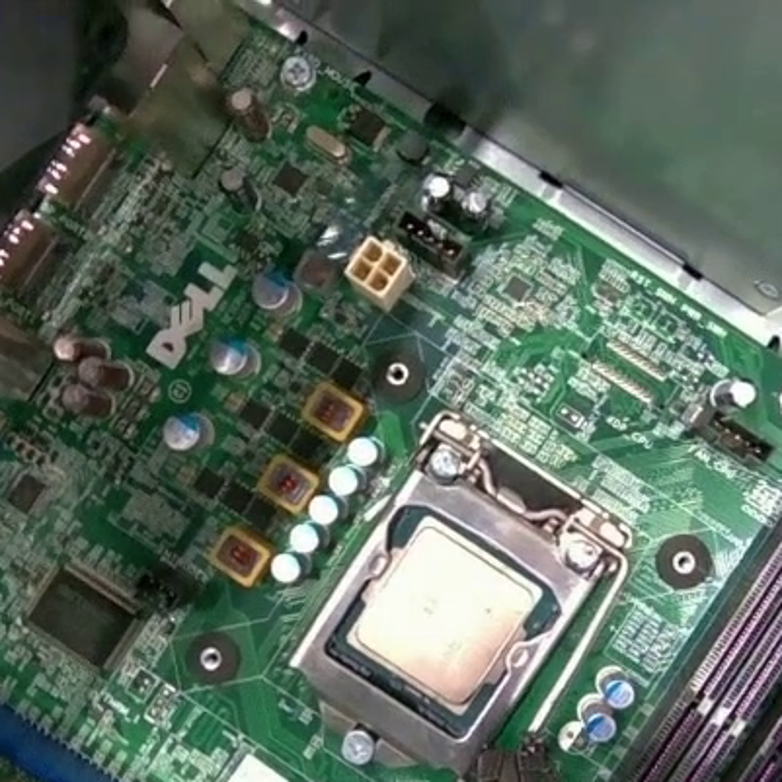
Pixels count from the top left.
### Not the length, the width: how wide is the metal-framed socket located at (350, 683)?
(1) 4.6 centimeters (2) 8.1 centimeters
(1) 4.6 centimeters

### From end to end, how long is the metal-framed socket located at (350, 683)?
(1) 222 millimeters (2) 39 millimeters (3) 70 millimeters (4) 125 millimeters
(3) 70 millimeters

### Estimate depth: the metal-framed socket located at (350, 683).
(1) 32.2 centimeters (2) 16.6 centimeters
(2) 16.6 centimeters

